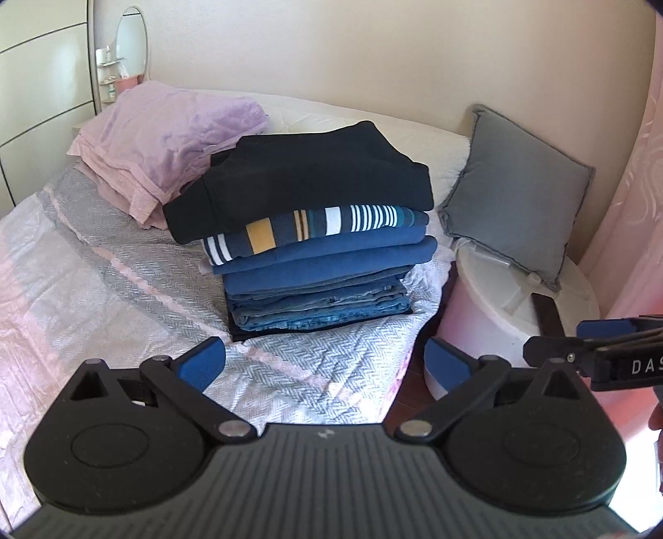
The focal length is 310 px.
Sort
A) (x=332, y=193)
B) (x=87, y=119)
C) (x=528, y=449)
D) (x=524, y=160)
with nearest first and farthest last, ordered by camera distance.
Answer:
(x=528, y=449)
(x=332, y=193)
(x=524, y=160)
(x=87, y=119)

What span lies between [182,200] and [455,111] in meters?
0.84

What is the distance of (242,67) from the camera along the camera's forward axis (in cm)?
102.2

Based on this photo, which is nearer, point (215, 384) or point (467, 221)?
point (215, 384)

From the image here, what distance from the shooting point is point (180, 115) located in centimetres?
74.5

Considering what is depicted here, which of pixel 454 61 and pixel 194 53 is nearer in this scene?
pixel 454 61

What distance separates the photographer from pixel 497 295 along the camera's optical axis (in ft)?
2.10

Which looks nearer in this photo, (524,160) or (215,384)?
(215,384)

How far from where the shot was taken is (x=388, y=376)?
0.49 metres

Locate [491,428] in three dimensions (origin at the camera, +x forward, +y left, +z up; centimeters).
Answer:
(5.5, -3.7, -3.6)

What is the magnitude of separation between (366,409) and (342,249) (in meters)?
0.24

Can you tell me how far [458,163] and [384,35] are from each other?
1.564 ft

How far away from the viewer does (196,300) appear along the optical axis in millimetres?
559

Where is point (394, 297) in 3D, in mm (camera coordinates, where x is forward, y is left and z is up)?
(561, -125, -58)

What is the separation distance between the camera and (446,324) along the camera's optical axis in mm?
751

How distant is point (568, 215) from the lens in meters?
0.66

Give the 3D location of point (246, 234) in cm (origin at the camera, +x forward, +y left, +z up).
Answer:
(38.1, 10.0, 4.1)

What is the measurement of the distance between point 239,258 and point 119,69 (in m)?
1.88

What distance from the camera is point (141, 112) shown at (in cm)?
78.8

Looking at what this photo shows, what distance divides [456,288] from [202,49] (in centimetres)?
137.0

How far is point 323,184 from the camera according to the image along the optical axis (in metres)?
0.38

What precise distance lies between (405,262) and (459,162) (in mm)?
480

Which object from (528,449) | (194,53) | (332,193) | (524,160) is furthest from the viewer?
(194,53)
